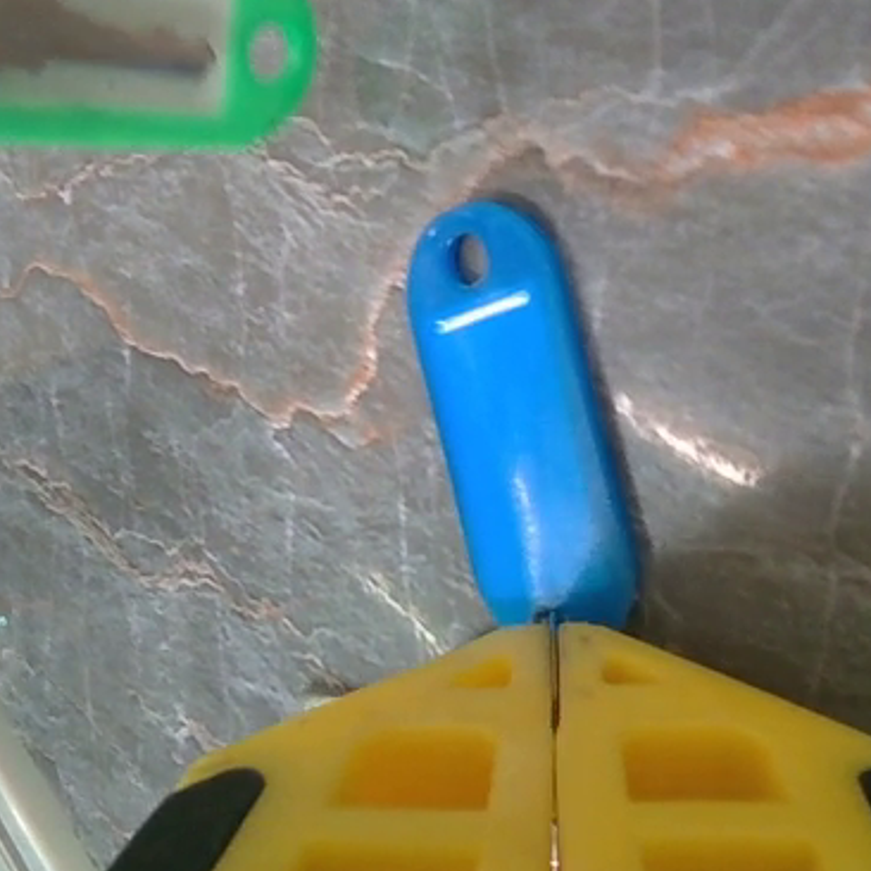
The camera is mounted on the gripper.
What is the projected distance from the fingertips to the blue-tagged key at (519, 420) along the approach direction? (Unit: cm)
1.2cm.

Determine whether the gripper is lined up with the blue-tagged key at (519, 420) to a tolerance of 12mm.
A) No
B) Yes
A)

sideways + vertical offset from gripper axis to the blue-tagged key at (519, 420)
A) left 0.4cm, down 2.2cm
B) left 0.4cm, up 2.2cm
B)

